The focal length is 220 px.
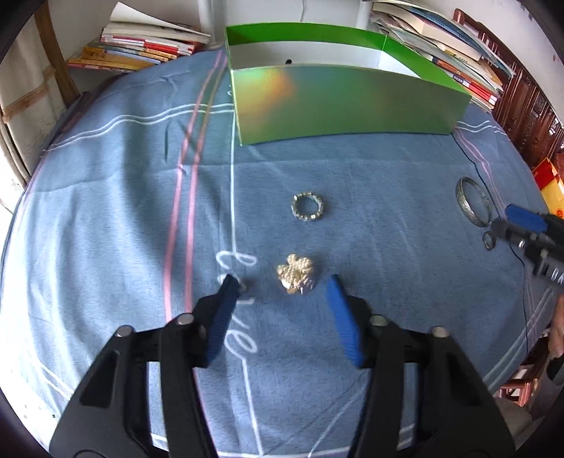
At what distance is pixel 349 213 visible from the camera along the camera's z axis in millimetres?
151

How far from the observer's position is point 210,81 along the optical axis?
0.784ft

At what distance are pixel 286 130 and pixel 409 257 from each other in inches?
5.56

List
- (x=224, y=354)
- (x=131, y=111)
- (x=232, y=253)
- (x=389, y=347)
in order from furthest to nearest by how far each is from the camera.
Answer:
1. (x=131, y=111)
2. (x=232, y=253)
3. (x=224, y=354)
4. (x=389, y=347)

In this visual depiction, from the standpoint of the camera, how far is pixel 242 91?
0.128 meters

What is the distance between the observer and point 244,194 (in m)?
0.156

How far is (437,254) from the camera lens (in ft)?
0.449

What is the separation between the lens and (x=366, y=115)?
6.70 inches

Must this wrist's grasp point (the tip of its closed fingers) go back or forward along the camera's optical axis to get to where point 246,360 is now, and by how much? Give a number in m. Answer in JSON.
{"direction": "back", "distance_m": 0.026}

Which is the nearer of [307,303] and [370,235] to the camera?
[307,303]

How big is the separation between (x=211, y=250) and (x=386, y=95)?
7.48 inches

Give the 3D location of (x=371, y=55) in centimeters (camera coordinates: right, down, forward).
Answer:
(15.8, -29.8, 27.2)

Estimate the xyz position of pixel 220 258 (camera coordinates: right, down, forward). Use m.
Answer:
(-0.039, 0.022, 0.133)

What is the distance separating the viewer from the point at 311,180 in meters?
0.163

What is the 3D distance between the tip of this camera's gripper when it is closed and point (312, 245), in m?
0.030

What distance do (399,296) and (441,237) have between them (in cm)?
6.8

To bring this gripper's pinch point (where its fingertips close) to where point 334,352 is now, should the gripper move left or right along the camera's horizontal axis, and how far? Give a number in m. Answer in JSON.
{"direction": "right", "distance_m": 0.031}

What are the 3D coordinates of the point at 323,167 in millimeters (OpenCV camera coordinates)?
(33, -46, 170)

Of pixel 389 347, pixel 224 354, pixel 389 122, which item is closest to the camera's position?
pixel 389 347

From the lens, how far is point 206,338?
6.8 cm

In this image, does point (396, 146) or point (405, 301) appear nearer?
point (405, 301)

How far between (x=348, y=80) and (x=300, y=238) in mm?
126

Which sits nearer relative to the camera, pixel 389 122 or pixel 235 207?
pixel 235 207

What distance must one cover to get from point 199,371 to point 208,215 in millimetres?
104

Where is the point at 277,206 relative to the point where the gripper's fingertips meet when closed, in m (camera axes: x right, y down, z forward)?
(-0.003, -0.047, 0.021)

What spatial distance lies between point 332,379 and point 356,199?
12.6 centimetres

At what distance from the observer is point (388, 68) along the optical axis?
0.900 ft
